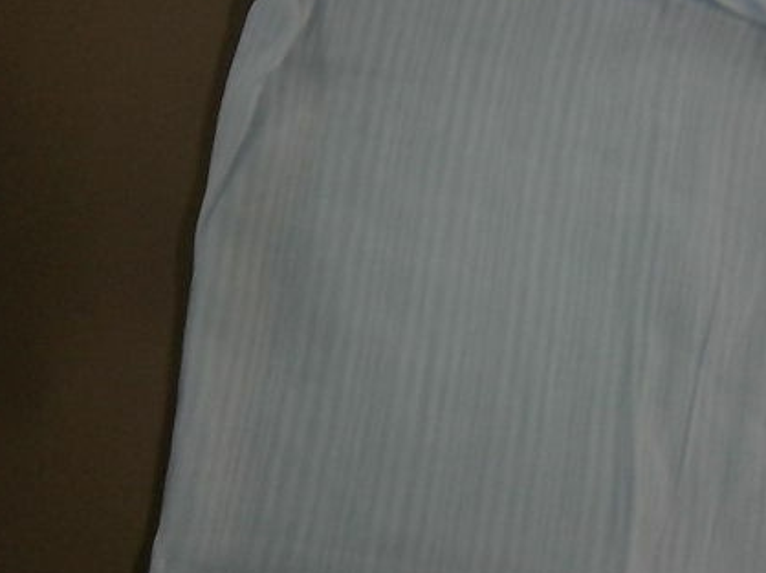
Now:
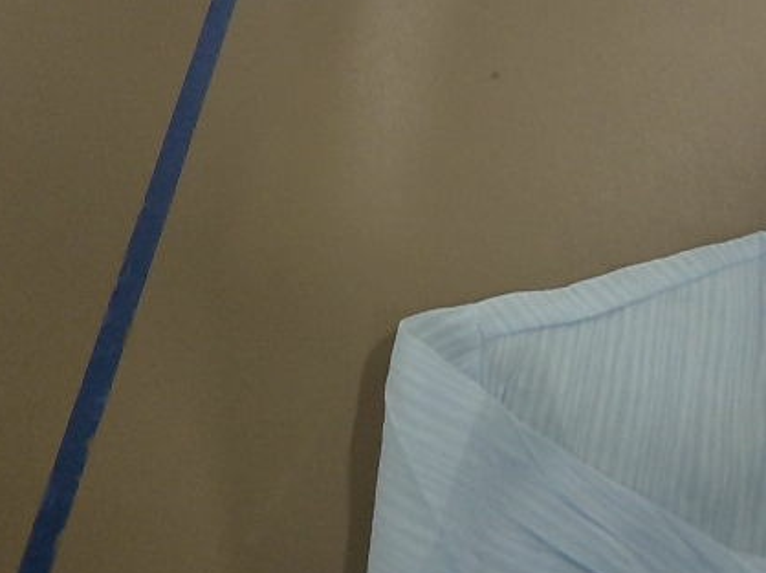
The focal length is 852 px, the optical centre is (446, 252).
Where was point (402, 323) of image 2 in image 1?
out of view
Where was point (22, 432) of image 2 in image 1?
out of view
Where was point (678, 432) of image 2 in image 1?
out of view
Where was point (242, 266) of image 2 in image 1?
out of view
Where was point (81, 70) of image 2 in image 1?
out of view
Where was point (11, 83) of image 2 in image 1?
out of view
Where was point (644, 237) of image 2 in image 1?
out of view
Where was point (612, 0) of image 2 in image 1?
out of view
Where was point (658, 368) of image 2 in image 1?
out of view
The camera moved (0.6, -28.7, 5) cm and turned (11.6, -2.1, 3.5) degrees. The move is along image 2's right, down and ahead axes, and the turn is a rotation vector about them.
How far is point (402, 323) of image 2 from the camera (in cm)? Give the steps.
Same point in image 1: out of view, so can't triangulate
Estimated depth: about 32.6 cm
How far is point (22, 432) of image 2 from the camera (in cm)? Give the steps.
Same point in image 1: out of view, so can't triangulate
Estimated depth: about 29.0 cm
